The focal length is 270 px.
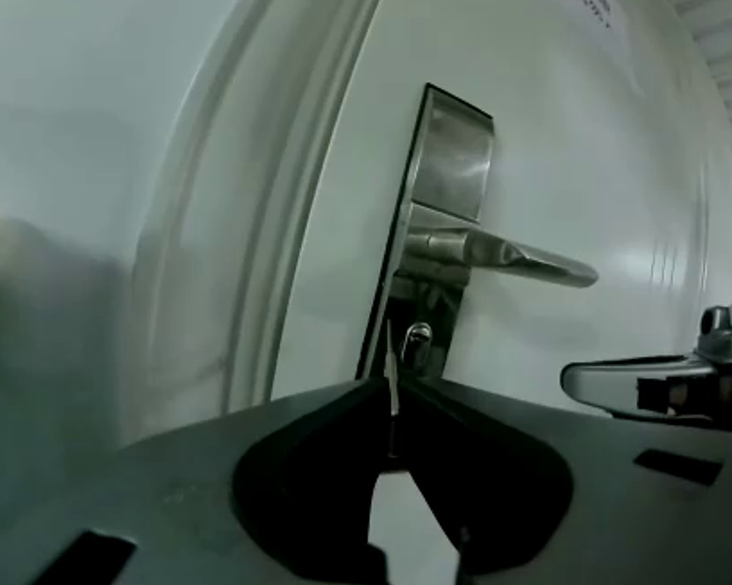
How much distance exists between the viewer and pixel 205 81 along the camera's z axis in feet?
0.466

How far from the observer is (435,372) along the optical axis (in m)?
0.208

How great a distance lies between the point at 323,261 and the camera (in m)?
0.177

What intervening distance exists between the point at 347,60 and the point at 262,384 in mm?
246

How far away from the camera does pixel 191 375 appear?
17.8 cm

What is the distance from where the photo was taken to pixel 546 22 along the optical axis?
0.618ft

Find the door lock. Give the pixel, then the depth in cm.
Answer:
(418, 336), 19.5 cm

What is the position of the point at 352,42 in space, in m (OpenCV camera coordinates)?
(-0.014, -0.189, 0.154)

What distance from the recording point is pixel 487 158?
0.615ft

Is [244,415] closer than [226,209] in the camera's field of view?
Yes

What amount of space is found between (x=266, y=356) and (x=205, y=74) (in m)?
0.206

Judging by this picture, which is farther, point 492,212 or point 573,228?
point 573,228

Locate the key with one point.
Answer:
[392, 379]

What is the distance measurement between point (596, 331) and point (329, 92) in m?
0.399

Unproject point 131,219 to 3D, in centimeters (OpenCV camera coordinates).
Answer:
(-16.5, -4.4, 15.4)

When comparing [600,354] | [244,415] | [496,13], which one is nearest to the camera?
[244,415]

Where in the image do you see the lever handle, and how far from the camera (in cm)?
(508, 261), 14.2 cm

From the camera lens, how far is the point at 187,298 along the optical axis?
169mm

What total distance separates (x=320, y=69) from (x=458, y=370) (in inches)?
10.55

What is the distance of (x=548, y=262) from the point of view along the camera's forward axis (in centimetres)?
15.0
